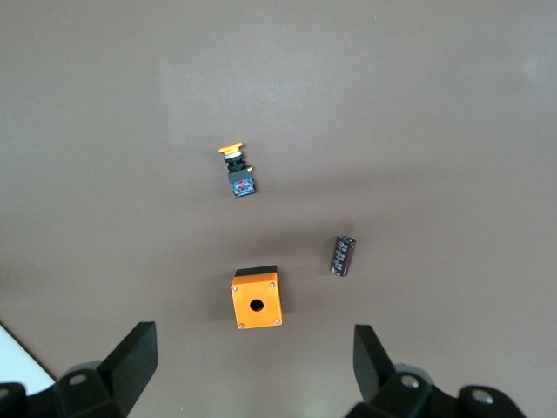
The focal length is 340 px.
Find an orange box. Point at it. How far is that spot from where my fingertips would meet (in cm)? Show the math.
Where the fingertips would meet: pixel (258, 333), depth ≈ 16.4 cm
Orange box: pixel (256, 296), depth ≈ 53.0 cm
Forward = object depth - fingertip depth = 53.0 - 16.4 = 36.6 cm
Right of the fingertips ≈ -2.8 cm
Down from the fingertips ≈ 7.6 cm
Straight-line distance = sqrt(forward^2 + right^2 + down^2) = sqrt(36.6^2 + (-2.8)^2 + 7.6^2) = 37.5 cm
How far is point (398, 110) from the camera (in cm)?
51.5
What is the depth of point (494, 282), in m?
0.585
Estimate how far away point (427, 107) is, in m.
0.514
